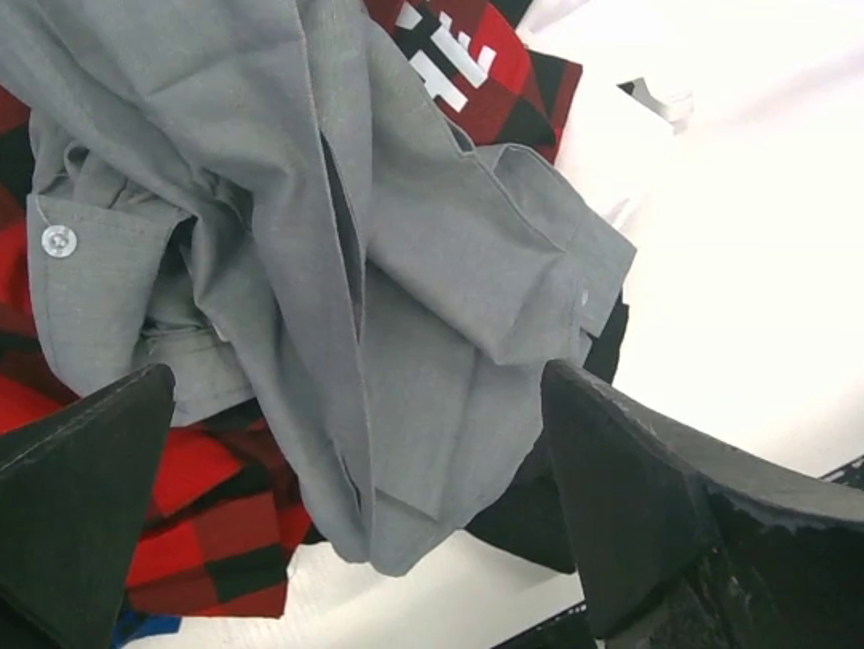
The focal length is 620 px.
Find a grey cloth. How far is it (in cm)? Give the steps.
Location: (270, 197)
Opposite edges: (42, 339), (401, 57)
Size in pixels = sqrt((401 - 42)^2 + (339 - 57)^2) = 457 px
Real size: about 17.4 cm
Depth = focal length * real size / size in pixels = 620 * 17.4 / 457 = 23.6 cm
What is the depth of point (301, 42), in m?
0.181
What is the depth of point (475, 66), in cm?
31.2
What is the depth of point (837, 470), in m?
0.471
